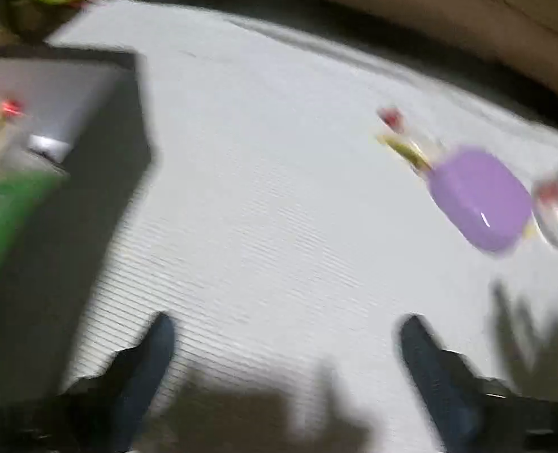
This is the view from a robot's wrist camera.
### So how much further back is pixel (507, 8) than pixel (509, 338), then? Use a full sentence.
How much farther pixel (507, 8) is than pixel (509, 338) from the camera: 27.4 in.

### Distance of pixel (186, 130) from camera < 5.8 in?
No.

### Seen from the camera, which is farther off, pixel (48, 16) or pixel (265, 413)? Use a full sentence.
In terms of distance to the camera, between pixel (48, 16) and pixel (265, 413) the larger belongs to pixel (48, 16).

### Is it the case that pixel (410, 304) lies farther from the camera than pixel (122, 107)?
Yes.

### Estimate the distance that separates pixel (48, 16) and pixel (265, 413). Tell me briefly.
Straight-line distance, pixel (48, 16) to pixel (265, 413): 62.5 in.

